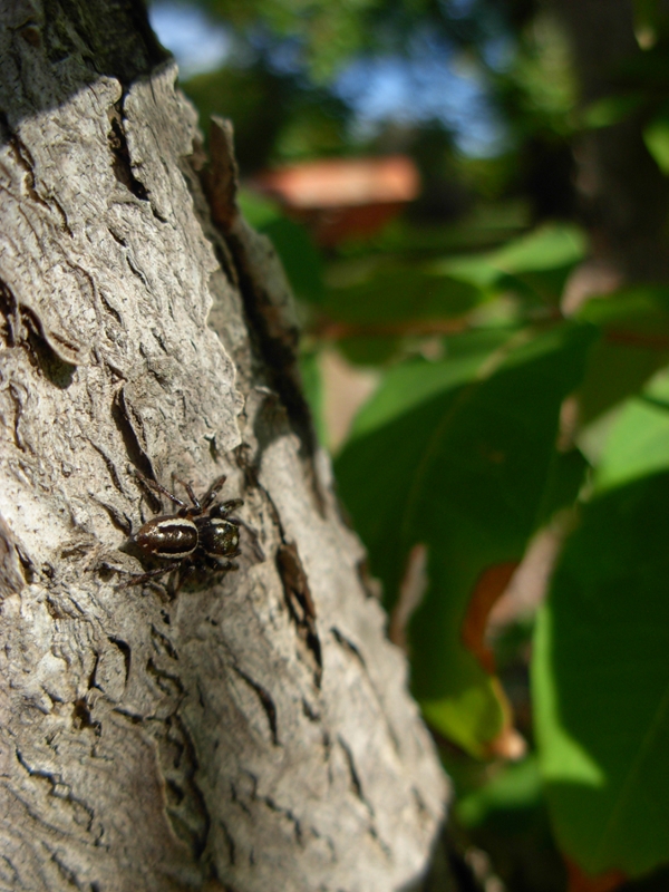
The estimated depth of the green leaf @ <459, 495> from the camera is 6.2 inches.
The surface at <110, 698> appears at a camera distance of 4.3 inches.
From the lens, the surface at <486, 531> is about 6.0 inches away.
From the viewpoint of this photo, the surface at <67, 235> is 4.0 inches away.
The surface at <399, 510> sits 6.3 inches from the camera.
